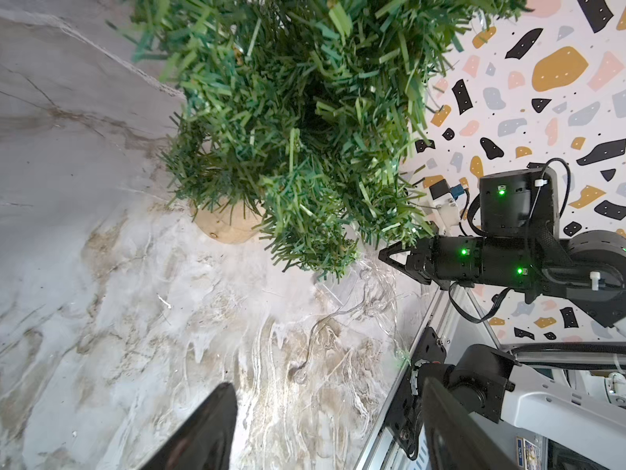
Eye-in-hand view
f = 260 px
Is the gap between the camera and point (344, 418) smaller than 46 centimeters?
A) Yes
B) No
A
Is the camera more than 50 centimeters away from point (32, 402)?
A) Yes
B) No
B
distance point (344, 418) and point (488, 356)
A) 22.4 centimeters
B) 10.7 centimeters
C) 5.2 centimeters
A
